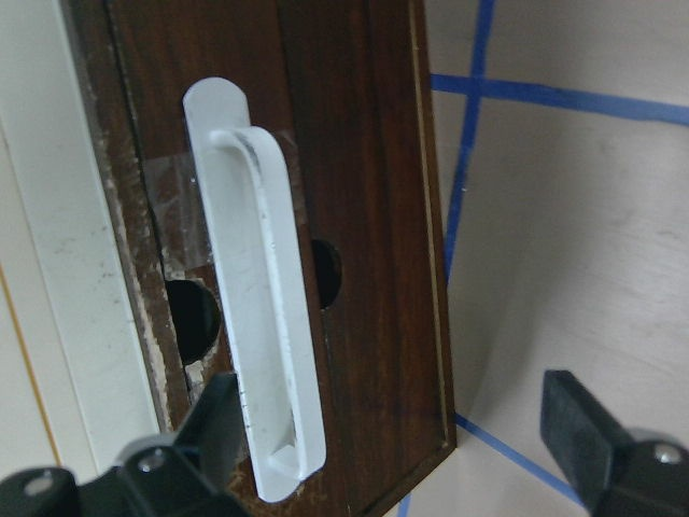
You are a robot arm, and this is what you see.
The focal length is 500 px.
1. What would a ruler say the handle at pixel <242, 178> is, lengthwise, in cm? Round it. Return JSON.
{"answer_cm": 18}
